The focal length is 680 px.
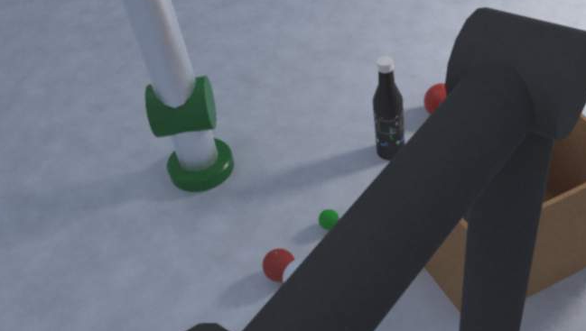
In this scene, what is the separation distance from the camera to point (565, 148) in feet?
3.87

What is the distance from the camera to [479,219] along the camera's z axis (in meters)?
0.56

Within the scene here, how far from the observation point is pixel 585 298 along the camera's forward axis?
3.649 ft

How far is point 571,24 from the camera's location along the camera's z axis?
1663mm

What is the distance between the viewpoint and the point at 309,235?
129.6 centimetres

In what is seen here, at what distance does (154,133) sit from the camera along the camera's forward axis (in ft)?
4.37

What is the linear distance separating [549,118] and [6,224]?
4.155 feet

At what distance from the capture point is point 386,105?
1.31 m

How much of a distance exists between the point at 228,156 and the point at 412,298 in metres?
0.50

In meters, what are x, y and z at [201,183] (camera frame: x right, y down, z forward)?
(-0.188, 0.037, 1.405)

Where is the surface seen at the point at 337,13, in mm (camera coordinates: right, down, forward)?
(121, -417, 1855)

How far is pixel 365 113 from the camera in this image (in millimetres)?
1533

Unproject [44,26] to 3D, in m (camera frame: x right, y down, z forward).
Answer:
(-0.739, -0.414, 2.033)

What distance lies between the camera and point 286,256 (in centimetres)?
120.2

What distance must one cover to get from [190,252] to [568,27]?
966 mm
